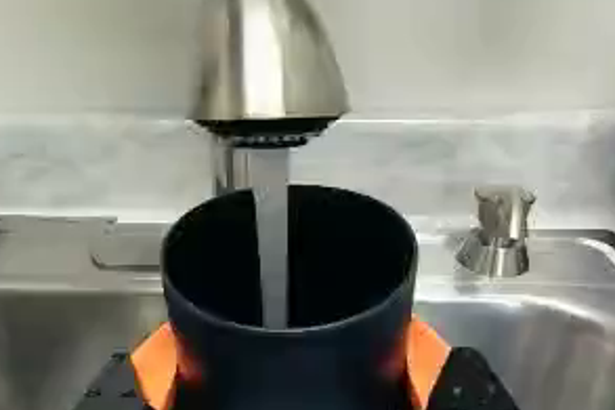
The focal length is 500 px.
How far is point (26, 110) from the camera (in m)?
0.473
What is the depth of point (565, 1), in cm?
40.4
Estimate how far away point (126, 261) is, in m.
0.396
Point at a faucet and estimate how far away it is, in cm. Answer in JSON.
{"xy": [494, 251], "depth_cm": 37.7}
